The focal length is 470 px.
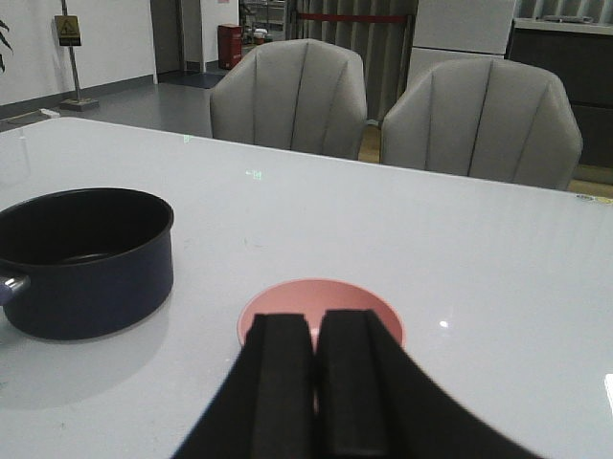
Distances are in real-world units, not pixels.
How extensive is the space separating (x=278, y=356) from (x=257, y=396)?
0.045 feet

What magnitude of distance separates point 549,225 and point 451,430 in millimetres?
712

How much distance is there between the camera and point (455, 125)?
116.5cm

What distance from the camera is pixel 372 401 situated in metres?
0.086

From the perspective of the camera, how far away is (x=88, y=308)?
0.418m

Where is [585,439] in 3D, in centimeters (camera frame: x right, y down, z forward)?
(21.0, 16.8, 36.1)

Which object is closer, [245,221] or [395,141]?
[245,221]

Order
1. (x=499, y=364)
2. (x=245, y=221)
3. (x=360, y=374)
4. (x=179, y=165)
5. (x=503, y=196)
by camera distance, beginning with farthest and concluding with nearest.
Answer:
(x=179, y=165) > (x=503, y=196) > (x=245, y=221) > (x=499, y=364) > (x=360, y=374)

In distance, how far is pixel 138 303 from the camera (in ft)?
1.475

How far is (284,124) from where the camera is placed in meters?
1.332

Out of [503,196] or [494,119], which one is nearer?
[503,196]

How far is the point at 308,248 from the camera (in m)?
0.612

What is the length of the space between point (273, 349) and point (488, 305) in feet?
1.527

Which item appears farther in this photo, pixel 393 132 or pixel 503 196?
pixel 393 132

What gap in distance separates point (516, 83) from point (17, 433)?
1.139 m

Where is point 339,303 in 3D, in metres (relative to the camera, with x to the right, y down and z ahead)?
(0.027, 0.078, 0.433)

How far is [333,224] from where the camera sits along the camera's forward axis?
67.8cm

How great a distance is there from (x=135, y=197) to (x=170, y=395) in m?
0.238

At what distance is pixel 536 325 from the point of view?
48.4 centimetres

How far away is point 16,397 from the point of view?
37.6cm

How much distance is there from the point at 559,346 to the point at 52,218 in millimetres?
532

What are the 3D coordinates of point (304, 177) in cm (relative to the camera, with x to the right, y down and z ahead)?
(-1.1, -7.6, 84.7)

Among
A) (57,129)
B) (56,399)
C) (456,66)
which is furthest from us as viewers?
(456,66)
